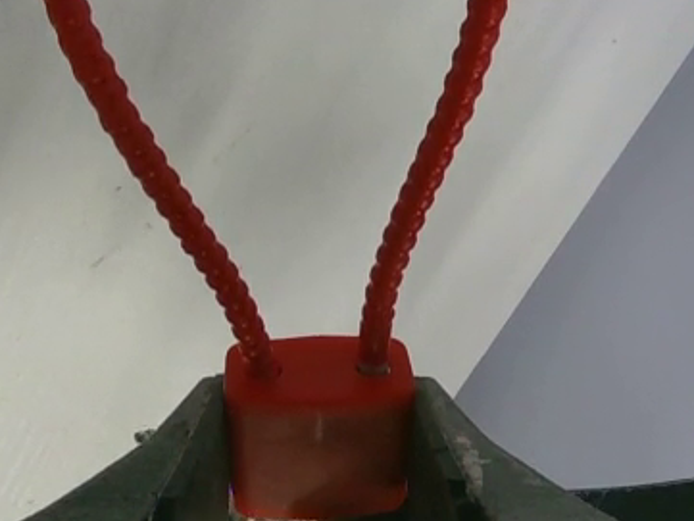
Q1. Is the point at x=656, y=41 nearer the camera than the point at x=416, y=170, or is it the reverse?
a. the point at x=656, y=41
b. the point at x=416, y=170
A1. b

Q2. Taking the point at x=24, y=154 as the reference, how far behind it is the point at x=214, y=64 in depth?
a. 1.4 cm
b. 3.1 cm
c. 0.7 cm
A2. b

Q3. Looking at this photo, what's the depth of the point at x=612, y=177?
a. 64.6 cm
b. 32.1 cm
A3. a

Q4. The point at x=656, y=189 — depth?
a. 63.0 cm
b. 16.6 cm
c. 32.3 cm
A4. a

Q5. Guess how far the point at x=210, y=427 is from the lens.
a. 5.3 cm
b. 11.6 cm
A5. b

